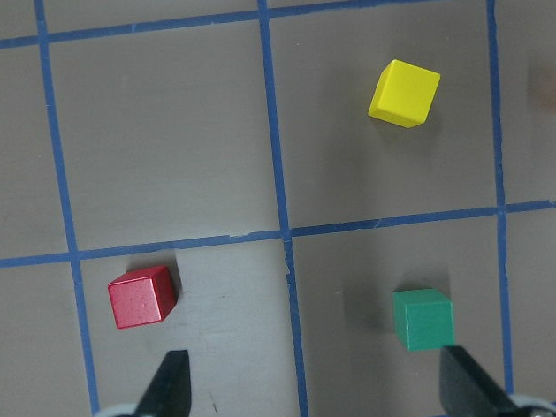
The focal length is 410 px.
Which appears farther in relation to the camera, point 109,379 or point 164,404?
point 109,379

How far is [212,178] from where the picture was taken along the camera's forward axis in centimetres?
45.0

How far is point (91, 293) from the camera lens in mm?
461

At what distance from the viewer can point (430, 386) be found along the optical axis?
0.470 metres

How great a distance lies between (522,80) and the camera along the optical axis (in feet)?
1.452

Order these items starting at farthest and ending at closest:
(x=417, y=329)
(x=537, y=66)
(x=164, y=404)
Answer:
(x=537, y=66)
(x=417, y=329)
(x=164, y=404)

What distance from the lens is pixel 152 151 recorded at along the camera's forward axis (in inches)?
17.61

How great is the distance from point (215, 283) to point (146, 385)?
0.474ft

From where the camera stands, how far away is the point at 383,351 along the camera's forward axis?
0.467 m

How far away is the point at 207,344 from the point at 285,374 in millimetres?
96

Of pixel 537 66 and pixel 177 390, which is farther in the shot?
pixel 537 66

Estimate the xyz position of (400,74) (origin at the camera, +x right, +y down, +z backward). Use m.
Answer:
(0.118, -0.129, -0.395)

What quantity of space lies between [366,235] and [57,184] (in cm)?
34.4

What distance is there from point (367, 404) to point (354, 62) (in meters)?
0.385

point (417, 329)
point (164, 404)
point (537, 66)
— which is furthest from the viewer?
point (537, 66)

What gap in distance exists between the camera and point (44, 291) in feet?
1.508

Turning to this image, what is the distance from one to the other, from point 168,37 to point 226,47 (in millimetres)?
63

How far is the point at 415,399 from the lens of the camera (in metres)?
0.471

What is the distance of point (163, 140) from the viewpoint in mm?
446

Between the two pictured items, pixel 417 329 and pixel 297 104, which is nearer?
pixel 417 329

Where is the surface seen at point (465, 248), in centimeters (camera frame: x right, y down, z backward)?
(21.0, 4.5, -45.7)

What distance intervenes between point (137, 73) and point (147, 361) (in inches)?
12.63

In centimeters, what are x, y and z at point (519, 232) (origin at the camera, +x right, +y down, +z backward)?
(27.0, 2.7, -45.6)
